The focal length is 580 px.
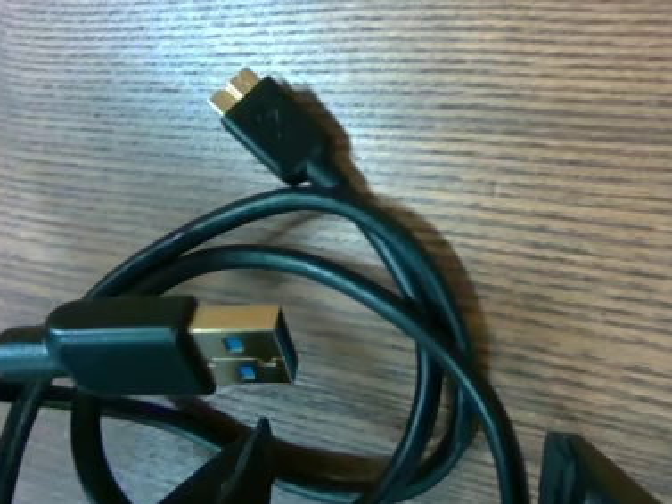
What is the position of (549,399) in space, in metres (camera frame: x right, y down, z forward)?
(0.044, 0.031, 0.115)

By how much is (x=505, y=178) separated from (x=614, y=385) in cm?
4.7

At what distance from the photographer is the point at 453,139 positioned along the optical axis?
0.120m

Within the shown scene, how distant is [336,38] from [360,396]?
0.269 feet

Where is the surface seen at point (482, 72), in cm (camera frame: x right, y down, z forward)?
(3.0, -3.7, 11.6)

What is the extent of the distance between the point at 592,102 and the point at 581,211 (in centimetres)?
2.1

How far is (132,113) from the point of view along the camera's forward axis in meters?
0.159

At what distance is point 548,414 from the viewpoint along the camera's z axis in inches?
4.53

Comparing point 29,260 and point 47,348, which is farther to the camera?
point 29,260

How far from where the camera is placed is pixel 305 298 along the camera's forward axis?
0.139m

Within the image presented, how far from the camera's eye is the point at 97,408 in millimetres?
161

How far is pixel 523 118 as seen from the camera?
0.372 feet

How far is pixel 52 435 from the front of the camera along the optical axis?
0.593 feet

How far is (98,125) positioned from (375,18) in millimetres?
83

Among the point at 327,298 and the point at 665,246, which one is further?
the point at 327,298

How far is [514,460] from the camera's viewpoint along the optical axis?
11.2 centimetres

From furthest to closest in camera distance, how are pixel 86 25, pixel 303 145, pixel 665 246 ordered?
pixel 86 25
pixel 303 145
pixel 665 246

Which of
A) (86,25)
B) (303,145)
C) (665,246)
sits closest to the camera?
(665,246)

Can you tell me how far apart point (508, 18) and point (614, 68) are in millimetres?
24

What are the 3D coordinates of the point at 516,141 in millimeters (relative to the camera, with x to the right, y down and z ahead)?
(37, -23, 114)

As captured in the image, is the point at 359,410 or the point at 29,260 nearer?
the point at 359,410

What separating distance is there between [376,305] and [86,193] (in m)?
0.094

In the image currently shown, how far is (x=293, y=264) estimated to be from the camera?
0.130 m
